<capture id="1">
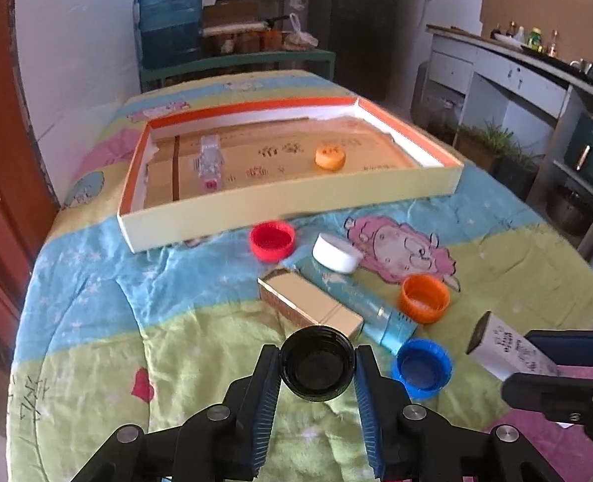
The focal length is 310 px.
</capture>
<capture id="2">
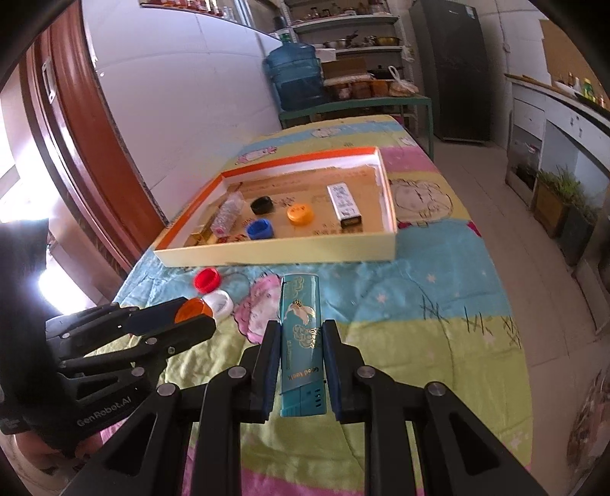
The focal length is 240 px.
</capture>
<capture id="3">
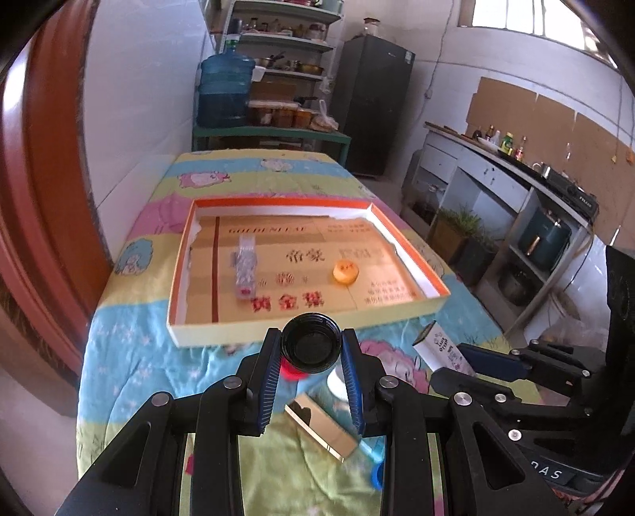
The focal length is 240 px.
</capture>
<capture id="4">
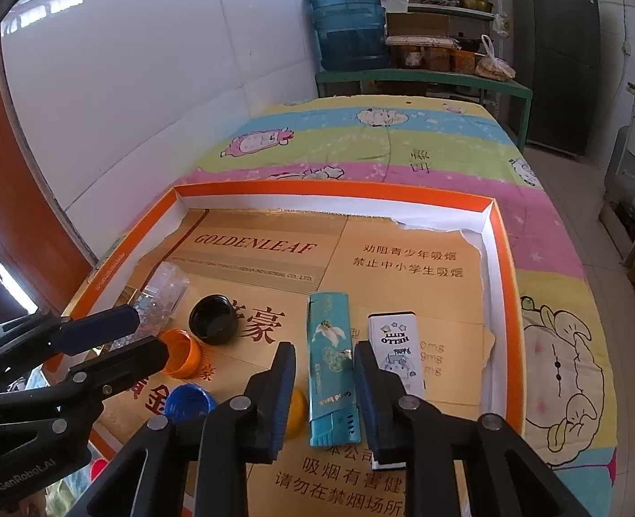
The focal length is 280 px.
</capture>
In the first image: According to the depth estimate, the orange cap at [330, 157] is 292mm from the camera.
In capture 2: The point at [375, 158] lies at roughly 342mm from the camera.
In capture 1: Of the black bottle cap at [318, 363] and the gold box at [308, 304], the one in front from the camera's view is the black bottle cap.
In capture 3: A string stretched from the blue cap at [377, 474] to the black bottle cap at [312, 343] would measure 118mm.
